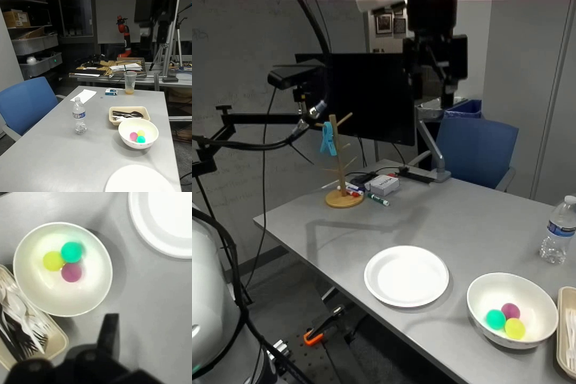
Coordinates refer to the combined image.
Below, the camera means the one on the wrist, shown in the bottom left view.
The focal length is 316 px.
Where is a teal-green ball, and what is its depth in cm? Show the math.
Location: (71, 253)
Edge pixels: (60, 252), (82, 252)
Apparent size = 82 − 60 = 22 px
Real size ≈ 4.0 cm
Depth = focal length × real size / apparent size = 316 × 4.0 / 22 = 57.5 cm
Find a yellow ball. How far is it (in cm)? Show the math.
Location: (53, 260)
Edge pixels: (48, 252), (57, 271)
Apparent size = √((57 − 48)² + (271 − 252)²) = 21 px
Real size ≈ 3.9 cm
Depth = focal length × real size / apparent size = 316 × 3.9 / 21 = 58.7 cm
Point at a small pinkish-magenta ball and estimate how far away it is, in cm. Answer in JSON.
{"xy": [71, 273], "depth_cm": 59.4}
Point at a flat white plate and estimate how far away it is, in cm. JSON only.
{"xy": [191, 192], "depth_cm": 58.3}
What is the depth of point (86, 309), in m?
0.583
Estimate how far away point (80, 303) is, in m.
0.605
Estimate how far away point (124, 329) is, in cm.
67.5
